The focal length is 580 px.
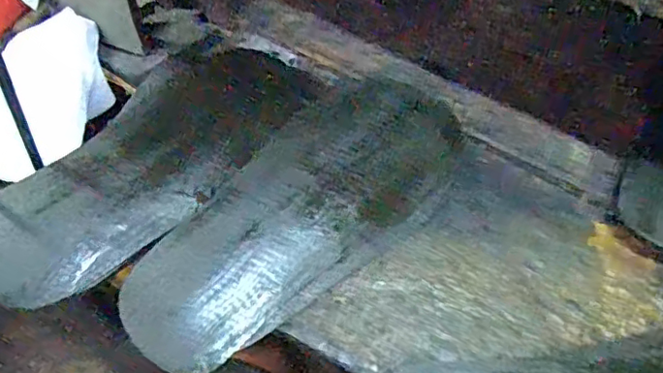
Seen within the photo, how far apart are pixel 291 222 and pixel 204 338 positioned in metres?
0.099

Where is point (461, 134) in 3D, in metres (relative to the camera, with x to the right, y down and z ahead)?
(0.104, -0.042, 0.479)

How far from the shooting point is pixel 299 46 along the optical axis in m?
0.533

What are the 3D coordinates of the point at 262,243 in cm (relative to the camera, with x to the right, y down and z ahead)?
(-4.8, 3.9, 39.3)

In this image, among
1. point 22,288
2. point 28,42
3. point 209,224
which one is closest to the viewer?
point 22,288

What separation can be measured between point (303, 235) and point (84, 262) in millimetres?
149

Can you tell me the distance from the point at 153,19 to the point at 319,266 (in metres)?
0.298

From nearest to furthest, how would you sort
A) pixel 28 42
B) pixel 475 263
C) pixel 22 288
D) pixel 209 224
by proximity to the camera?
pixel 22 288, pixel 209 224, pixel 475 263, pixel 28 42

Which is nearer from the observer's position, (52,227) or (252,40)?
(52,227)

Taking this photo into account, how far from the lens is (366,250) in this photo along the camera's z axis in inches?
16.69

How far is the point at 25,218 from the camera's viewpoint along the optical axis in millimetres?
373

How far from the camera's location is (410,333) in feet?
1.332

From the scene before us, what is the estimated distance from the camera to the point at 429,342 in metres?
0.402

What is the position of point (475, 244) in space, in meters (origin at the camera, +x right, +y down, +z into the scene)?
(0.109, 0.045, 0.449)

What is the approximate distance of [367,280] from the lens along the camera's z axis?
0.421m

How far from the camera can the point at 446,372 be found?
0.379 m

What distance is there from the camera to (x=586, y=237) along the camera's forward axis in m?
0.461

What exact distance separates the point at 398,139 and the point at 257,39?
174 mm

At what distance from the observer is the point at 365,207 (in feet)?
1.395

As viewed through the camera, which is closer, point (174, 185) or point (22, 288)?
point (22, 288)

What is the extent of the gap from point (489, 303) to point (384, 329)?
8.3 centimetres

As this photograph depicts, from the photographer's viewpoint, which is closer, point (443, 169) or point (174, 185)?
point (174, 185)

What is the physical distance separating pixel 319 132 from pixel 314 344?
158mm
